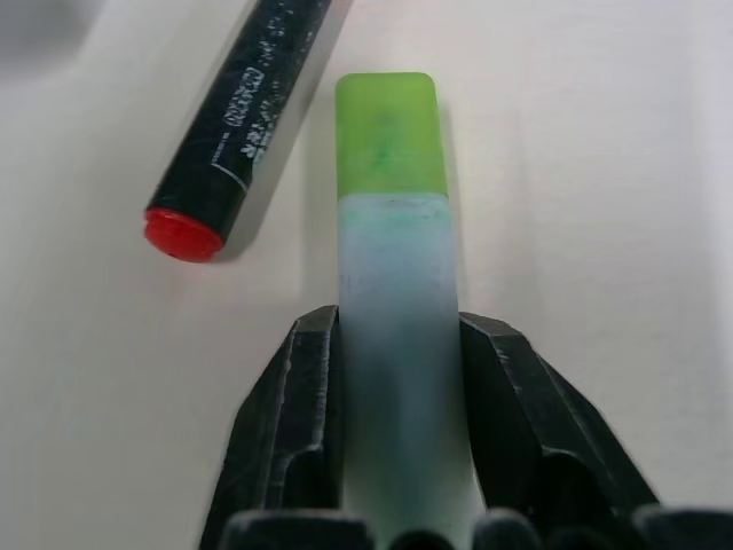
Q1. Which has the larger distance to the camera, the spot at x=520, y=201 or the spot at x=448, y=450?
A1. spot at x=520, y=201

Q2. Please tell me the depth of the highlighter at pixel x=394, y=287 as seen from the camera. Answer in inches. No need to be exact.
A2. 3

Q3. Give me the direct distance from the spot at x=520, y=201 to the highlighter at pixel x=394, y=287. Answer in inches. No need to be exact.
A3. 2

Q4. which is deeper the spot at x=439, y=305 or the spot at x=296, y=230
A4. spot at x=296, y=230

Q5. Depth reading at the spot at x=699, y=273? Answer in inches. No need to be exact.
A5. 4

